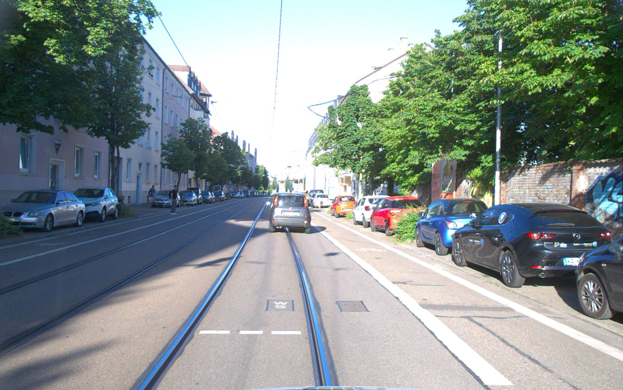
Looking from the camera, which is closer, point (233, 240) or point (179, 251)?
point (179, 251)

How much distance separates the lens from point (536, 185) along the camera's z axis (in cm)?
1659

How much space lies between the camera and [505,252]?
9.83 m

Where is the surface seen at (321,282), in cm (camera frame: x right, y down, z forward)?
(9, 149, 906)

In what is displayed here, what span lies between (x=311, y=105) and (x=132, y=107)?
36.0ft

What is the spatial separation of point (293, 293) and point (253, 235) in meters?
10.5

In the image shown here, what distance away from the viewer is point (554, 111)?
1730 cm

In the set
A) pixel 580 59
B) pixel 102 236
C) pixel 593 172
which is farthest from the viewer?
pixel 102 236

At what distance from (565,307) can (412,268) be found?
381 cm

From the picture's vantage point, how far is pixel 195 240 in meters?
16.0

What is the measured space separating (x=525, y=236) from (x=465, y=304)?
226cm

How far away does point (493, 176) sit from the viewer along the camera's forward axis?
19111 millimetres

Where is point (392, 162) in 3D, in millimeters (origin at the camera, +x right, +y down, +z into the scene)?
(5088, -1851, 34973)

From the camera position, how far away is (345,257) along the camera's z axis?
1290cm

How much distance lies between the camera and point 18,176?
24.2 metres

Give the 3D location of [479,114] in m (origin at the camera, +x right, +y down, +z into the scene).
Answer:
(6.68, -3.02, 21.54)

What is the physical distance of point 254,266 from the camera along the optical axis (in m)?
10.9

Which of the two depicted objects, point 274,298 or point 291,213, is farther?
point 291,213

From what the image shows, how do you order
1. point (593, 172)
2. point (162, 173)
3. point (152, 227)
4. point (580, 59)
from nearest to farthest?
point (580, 59) → point (593, 172) → point (152, 227) → point (162, 173)

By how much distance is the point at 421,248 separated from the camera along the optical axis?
15.9 meters

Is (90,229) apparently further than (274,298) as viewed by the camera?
Yes

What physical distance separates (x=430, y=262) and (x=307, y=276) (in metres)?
3.93

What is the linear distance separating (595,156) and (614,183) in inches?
62.7
